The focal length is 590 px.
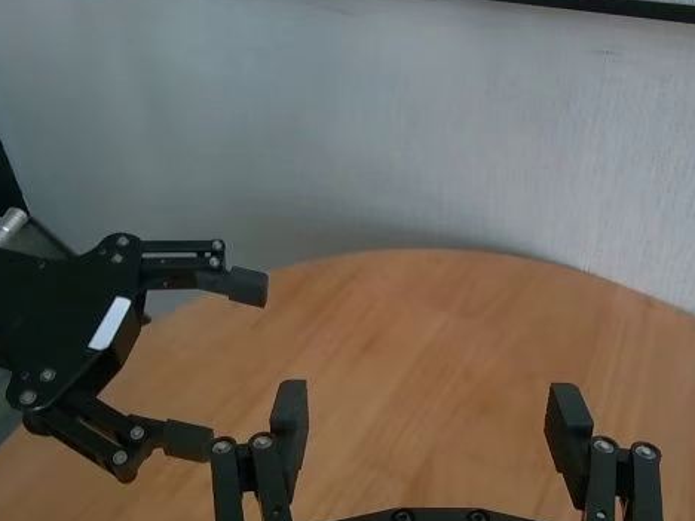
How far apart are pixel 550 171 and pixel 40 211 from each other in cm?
204.4

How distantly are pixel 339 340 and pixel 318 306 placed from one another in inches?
2.05

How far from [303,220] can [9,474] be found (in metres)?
0.523

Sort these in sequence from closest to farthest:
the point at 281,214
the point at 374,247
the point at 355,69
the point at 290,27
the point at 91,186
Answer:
the point at 355,69 < the point at 290,27 < the point at 374,247 < the point at 281,214 < the point at 91,186

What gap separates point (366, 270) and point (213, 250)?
11.87 inches

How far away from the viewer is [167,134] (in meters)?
1.073

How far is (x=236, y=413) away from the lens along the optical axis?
17.25 inches

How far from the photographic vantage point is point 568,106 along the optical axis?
48.4 centimetres

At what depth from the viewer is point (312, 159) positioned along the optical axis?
0.782m

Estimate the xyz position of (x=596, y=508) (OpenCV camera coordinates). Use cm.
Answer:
(5.2, 5.2, 12.0)

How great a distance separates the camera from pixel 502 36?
0.499 meters

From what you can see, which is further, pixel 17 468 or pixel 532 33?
pixel 532 33

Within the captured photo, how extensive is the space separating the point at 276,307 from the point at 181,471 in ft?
0.577

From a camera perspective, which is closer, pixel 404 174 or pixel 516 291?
pixel 516 291

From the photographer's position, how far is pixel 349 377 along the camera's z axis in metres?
0.458

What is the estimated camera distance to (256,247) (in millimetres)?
1010

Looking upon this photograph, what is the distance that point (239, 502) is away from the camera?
0.127m

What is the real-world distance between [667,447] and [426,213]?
1.194ft

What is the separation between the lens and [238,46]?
0.793 meters

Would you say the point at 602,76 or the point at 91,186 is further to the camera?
the point at 91,186

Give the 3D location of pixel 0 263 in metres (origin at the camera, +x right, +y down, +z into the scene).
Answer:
(-0.148, 0.001, 0.260)

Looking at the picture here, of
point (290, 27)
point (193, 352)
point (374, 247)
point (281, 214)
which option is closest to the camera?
point (193, 352)

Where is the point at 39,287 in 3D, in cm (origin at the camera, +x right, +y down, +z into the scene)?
(-13.0, 1.1, 25.6)
